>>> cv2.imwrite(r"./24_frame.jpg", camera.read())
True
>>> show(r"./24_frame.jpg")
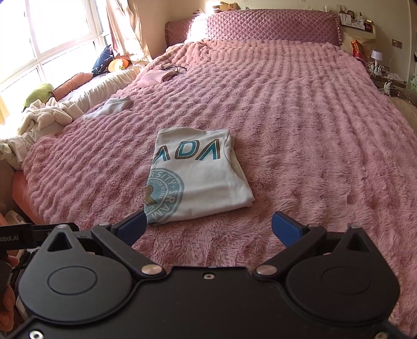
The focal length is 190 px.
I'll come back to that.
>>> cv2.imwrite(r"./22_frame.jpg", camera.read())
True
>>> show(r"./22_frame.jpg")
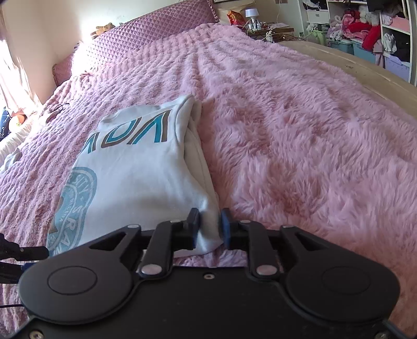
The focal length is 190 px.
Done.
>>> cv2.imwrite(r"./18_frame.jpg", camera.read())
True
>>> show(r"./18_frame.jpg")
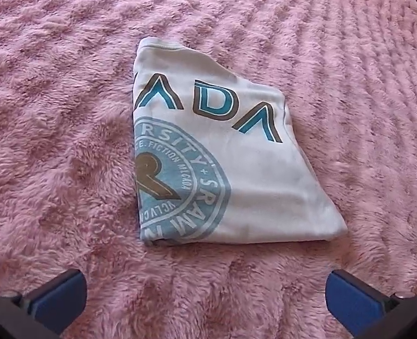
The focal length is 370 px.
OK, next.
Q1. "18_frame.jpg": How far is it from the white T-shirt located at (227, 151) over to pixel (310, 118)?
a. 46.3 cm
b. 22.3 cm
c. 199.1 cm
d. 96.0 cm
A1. b

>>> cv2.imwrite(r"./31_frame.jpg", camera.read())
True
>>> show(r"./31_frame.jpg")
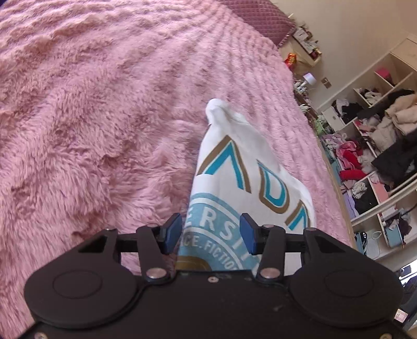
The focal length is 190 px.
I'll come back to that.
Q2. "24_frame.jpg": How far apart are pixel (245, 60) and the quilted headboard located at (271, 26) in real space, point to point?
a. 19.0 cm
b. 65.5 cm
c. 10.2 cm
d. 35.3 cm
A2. b

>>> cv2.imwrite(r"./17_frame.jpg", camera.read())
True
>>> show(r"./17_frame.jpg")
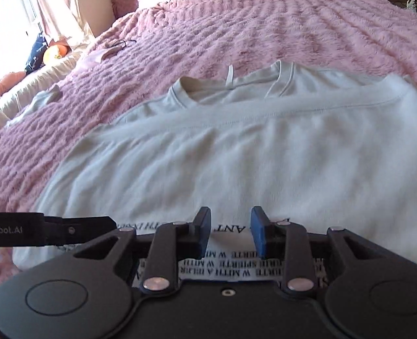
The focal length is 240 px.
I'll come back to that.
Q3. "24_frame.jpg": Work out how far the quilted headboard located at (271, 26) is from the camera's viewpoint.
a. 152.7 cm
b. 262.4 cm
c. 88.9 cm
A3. a

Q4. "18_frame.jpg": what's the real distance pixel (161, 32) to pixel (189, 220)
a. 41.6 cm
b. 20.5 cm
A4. a

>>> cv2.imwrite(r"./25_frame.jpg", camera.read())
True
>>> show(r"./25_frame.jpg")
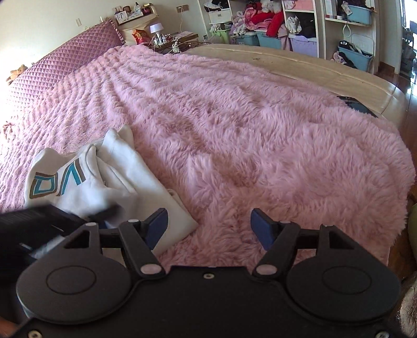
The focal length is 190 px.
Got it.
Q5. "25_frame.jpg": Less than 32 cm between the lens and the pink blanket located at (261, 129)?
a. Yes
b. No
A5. a

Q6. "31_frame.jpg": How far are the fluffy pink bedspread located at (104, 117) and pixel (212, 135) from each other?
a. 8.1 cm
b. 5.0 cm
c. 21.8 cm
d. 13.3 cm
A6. d

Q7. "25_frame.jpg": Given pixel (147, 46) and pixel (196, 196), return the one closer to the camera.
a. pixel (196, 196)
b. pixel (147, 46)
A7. a

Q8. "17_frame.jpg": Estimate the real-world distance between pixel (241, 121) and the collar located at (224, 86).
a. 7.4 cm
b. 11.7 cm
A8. b

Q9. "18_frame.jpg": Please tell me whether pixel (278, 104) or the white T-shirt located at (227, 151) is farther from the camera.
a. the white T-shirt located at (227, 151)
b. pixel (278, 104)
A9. b

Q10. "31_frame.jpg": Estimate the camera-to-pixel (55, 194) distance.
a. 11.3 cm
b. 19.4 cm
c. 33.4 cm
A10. a

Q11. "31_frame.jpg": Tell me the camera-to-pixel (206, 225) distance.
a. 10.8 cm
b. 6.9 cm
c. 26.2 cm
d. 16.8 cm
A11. d

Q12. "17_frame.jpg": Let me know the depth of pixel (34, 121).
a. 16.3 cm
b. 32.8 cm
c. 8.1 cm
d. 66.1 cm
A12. d

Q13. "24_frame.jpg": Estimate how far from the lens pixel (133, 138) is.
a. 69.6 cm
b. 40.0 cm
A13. a

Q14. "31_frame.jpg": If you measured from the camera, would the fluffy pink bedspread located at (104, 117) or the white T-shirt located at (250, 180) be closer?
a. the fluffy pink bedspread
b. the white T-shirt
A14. a

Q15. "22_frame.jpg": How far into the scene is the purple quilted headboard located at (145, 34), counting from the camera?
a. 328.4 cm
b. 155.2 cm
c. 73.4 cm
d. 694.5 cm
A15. b

